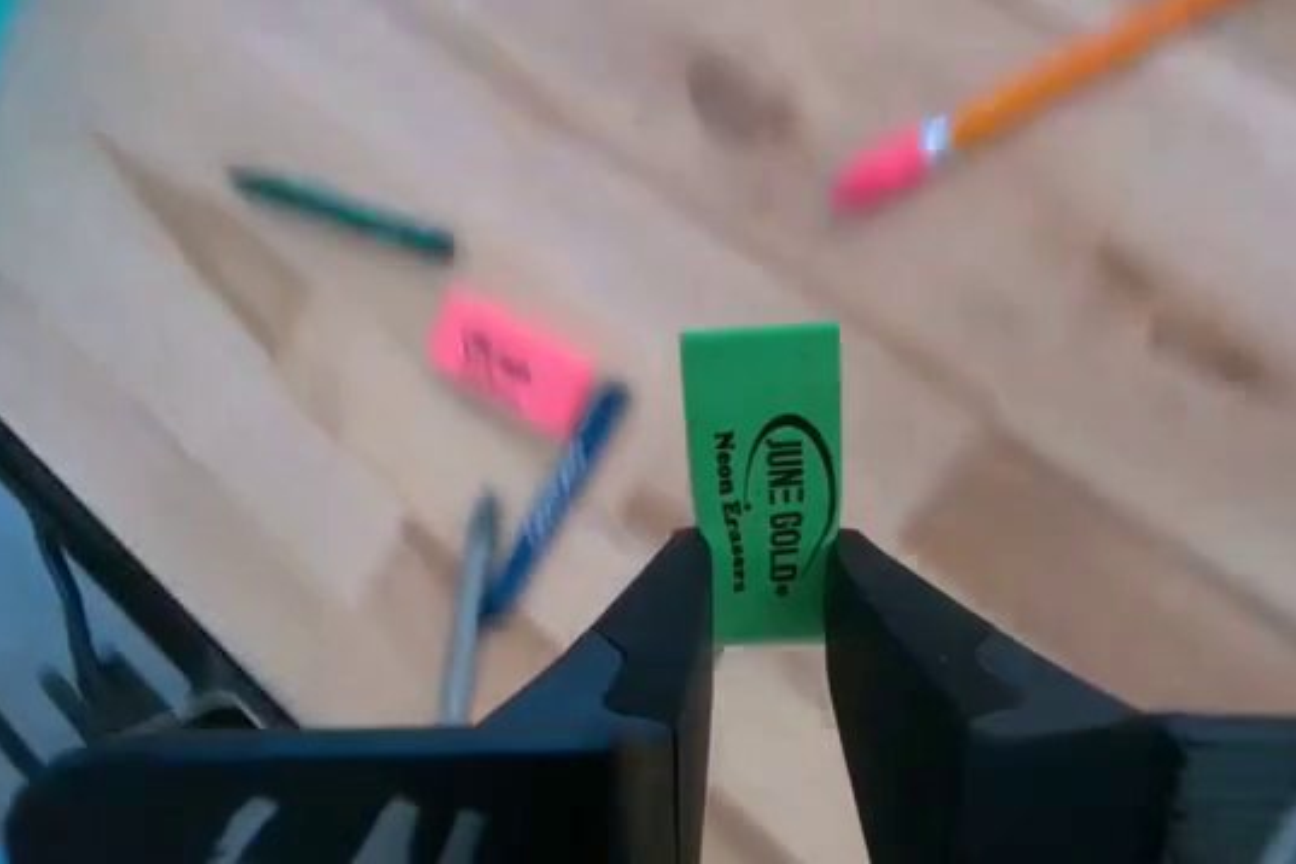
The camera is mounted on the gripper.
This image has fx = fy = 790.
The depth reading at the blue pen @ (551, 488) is 22.9 centimeters.
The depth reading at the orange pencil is 17.9 centimeters.
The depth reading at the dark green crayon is 24.3 centimeters.
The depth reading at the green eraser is 9.6 centimeters.
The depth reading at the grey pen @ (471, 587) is 24.0 centimeters.
